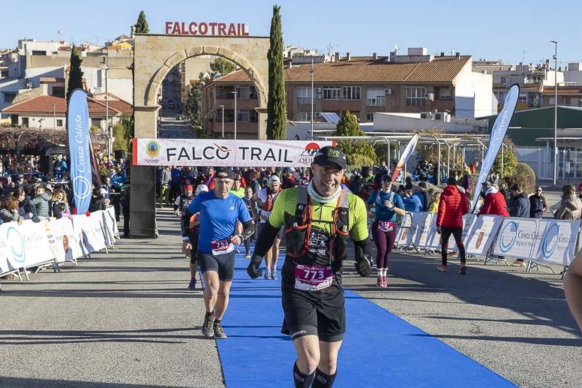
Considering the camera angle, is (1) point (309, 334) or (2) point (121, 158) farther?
(2) point (121, 158)

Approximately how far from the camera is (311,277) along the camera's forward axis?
624cm

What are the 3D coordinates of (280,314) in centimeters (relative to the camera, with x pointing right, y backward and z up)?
(-14, -1206, -164)

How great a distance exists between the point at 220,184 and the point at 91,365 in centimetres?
254

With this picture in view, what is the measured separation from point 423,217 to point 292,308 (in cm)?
1671

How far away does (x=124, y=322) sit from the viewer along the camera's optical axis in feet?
37.8

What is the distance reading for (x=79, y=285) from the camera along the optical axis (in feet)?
50.9

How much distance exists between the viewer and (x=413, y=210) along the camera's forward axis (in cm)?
2238

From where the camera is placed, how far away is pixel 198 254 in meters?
10.1

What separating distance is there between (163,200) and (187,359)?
31.9 m

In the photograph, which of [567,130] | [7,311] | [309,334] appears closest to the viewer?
[309,334]

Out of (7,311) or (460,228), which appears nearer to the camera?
(7,311)

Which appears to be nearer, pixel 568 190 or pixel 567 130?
pixel 568 190

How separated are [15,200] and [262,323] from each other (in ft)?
25.2

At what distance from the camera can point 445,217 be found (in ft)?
53.2

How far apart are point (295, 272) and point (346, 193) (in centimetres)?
75

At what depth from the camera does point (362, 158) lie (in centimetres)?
4638

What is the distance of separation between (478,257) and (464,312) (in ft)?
24.4

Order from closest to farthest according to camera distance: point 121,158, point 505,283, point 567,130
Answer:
point 505,283 → point 567,130 → point 121,158

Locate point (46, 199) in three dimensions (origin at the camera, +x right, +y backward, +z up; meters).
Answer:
(-5.15, -18.77, -0.11)

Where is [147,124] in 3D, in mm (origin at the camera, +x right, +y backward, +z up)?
(-4897, -30339, 2355)

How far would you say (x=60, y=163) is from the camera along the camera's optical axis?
4989 centimetres

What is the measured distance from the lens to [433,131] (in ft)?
148
